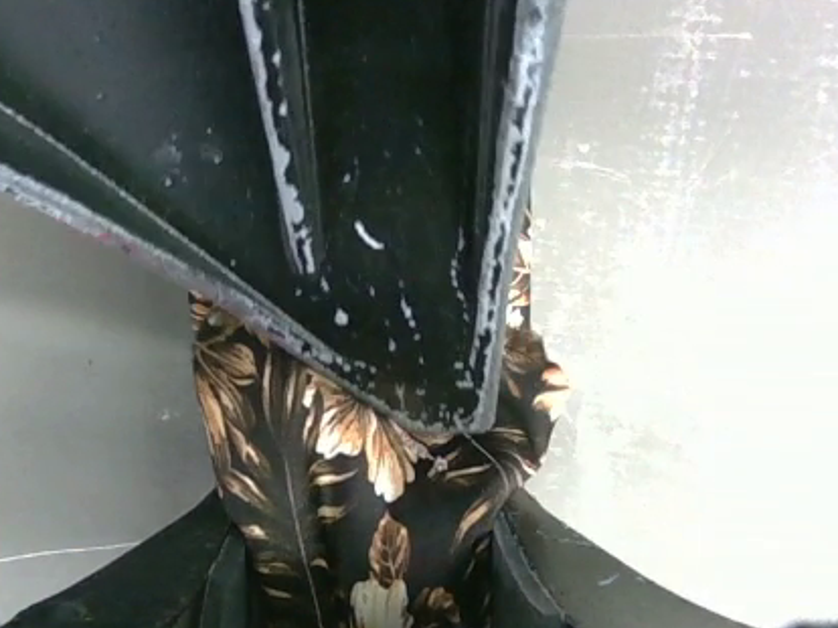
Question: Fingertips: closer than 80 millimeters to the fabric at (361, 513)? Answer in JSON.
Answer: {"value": true}

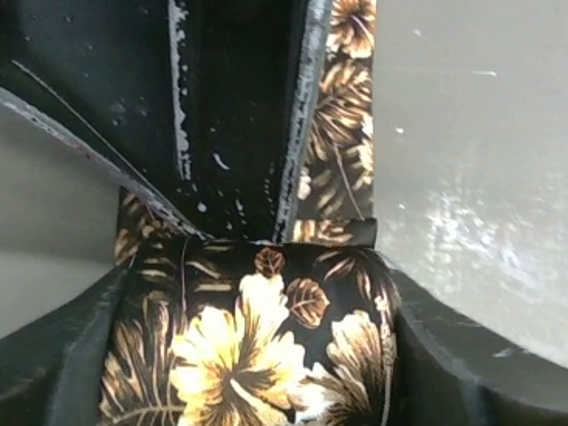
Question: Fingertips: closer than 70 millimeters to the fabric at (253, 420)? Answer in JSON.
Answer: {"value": true}

